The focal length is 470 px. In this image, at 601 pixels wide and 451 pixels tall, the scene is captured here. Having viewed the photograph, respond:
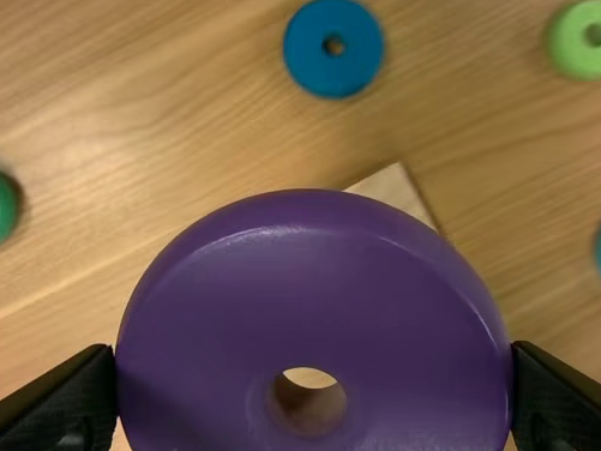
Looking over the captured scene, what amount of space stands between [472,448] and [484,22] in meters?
0.31

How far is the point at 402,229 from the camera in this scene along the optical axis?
0.08 m

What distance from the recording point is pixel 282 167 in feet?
1.06

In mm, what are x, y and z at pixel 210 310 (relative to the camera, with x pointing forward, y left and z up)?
(82, 16, -15)

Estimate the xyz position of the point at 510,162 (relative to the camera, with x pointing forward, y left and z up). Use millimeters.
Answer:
(323, -146, 44)

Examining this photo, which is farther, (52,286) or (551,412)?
(52,286)

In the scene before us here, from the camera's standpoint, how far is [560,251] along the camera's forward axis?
32.5 cm

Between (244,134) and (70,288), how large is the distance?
161 mm

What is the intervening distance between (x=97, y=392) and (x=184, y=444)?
0.02 meters

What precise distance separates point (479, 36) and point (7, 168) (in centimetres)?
34.0

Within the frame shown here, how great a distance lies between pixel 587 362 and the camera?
32.7 cm

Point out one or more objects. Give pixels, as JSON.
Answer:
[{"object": "purple ring", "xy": [308, 288]}]

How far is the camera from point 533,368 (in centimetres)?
7.5

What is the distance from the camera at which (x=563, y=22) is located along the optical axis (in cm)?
30.1

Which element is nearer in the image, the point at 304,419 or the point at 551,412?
the point at 551,412

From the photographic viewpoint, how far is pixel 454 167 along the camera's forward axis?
1.060 feet

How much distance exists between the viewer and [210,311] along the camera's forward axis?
82 millimetres

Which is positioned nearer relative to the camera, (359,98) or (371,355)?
(371,355)
